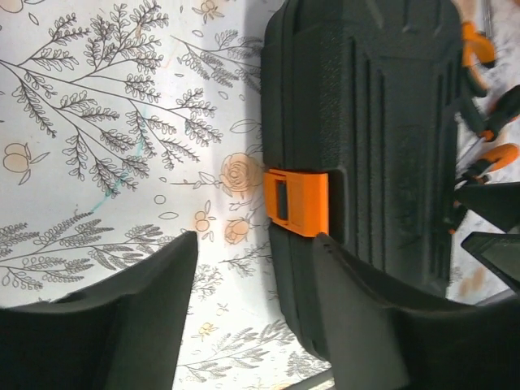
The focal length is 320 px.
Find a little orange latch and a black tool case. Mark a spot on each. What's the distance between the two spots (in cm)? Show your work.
Little orange latch: at (296, 195), depth ≈ 18.1 cm
Black tool case: at (361, 73), depth ≈ 16.4 cm
Gap in the image plane ≈ 7.1 cm
Depth gap = 18.1 − 16.4 = 1.7 cm
Straight-line distance = √(gap in the image plane² + depth gap²) = √(7.1² + 1.7²) = 7.3 cm
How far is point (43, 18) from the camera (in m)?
0.14
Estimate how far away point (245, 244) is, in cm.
22.1
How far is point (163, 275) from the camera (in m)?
0.11
